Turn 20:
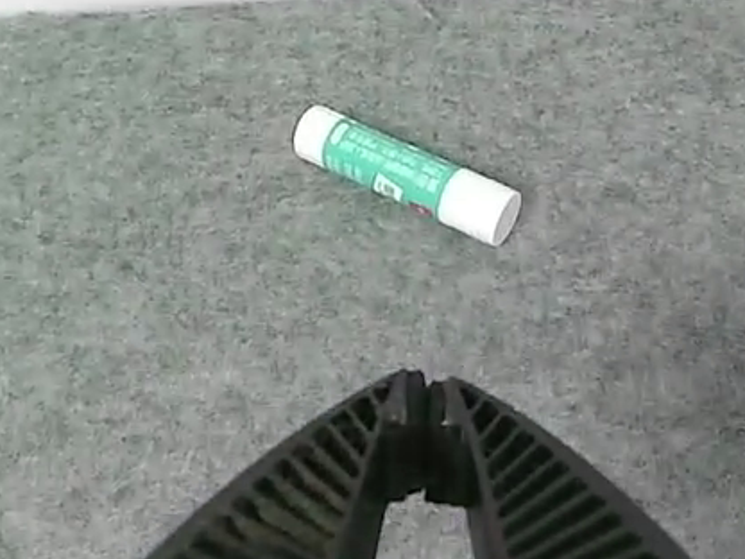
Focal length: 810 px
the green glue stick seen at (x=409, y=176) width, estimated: 2.0 cm
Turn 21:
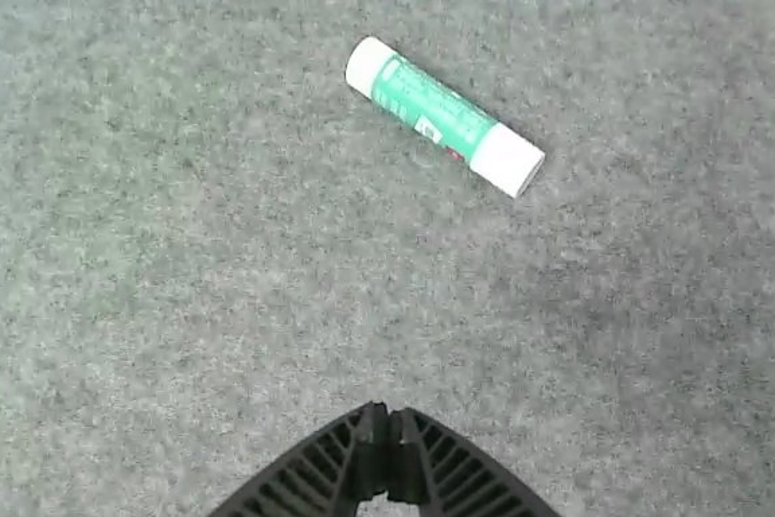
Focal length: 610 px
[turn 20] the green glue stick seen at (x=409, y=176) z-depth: 27.9 cm
